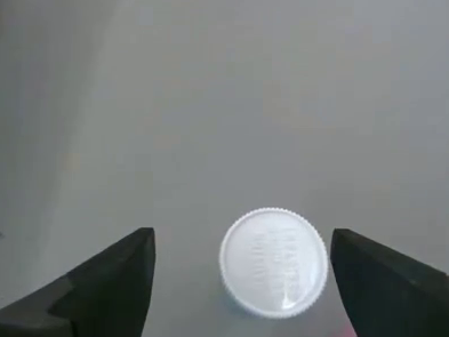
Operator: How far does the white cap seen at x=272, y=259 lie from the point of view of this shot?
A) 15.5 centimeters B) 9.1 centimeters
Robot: B
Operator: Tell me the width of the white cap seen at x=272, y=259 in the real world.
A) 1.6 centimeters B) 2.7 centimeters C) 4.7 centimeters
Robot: B
